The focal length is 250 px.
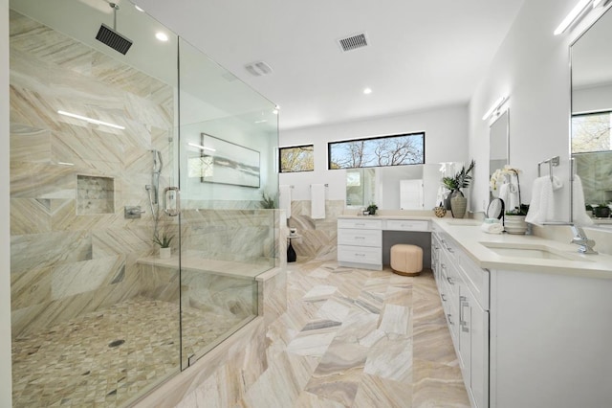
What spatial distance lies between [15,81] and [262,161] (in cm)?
182

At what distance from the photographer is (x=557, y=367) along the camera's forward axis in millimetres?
942

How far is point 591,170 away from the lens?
1.27 m

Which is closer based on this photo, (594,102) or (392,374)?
(594,102)

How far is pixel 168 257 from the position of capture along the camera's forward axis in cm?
231

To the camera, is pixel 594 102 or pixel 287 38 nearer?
pixel 594 102

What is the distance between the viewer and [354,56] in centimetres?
255

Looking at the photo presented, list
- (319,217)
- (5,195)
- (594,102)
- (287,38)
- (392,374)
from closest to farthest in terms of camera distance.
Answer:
(5,195) → (594,102) → (392,374) → (287,38) → (319,217)

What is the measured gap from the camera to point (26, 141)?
1803 millimetres

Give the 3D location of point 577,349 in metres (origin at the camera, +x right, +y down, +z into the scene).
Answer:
(1.00, 0.53, 0.92)

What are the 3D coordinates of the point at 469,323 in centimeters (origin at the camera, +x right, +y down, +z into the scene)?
(85, 62, 130)

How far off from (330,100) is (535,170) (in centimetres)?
257

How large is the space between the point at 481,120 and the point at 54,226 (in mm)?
4397

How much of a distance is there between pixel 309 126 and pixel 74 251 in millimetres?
3949

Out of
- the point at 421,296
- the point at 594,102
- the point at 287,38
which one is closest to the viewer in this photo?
the point at 594,102

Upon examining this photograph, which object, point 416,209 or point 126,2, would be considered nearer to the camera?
point 126,2

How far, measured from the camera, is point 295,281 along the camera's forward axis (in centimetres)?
338

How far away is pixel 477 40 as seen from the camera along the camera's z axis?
2316 millimetres

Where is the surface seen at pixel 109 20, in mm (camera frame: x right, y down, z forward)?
(-1396, -1301, 1782)

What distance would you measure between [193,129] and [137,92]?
44.2 inches

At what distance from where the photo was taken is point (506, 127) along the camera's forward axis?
2.32m

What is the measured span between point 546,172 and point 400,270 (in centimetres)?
227

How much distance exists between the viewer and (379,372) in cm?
156
